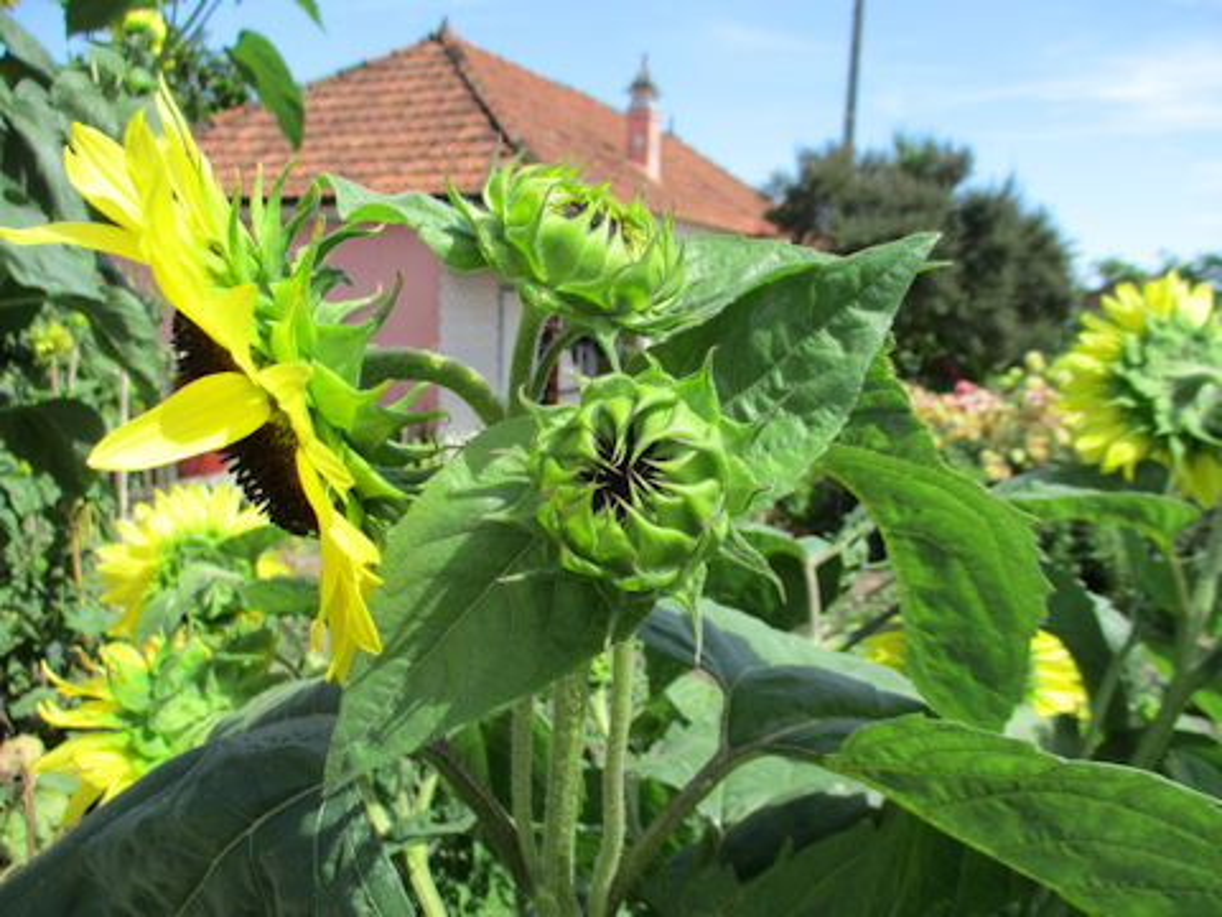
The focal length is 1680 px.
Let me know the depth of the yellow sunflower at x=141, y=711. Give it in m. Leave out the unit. 0.938
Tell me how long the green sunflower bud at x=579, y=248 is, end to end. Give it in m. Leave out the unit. 0.099
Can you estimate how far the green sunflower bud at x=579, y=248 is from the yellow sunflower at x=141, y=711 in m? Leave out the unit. 0.448
